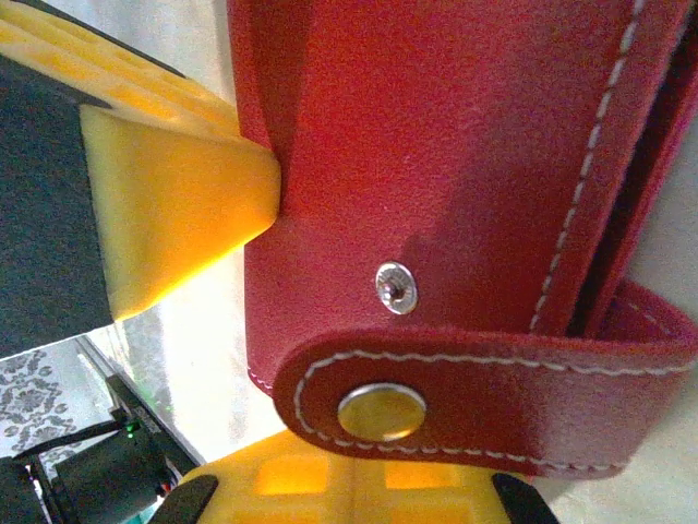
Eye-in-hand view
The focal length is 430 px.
| camera range to point (312, 218) | 8cm |
| point (110, 168) distance to camera | 6cm |
| point (129, 276) observed depth | 7cm |
| point (271, 138) range from camera | 8cm |
| real distance point (271, 138) to point (110, 168) | 3cm |
| camera range to point (153, 254) | 7cm |
| depth at point (254, 173) | 8cm |
